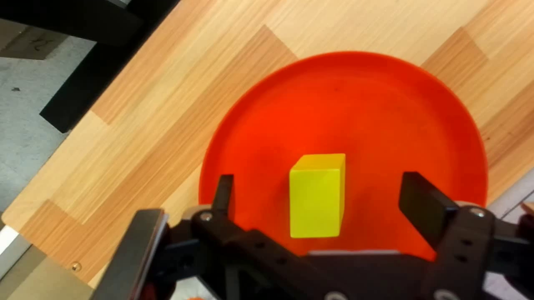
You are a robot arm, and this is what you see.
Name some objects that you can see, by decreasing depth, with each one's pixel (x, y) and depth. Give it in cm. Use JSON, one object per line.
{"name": "red plate", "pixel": [390, 117], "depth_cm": 20.2}
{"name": "yellow block", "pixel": [317, 181], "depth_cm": 15.3}

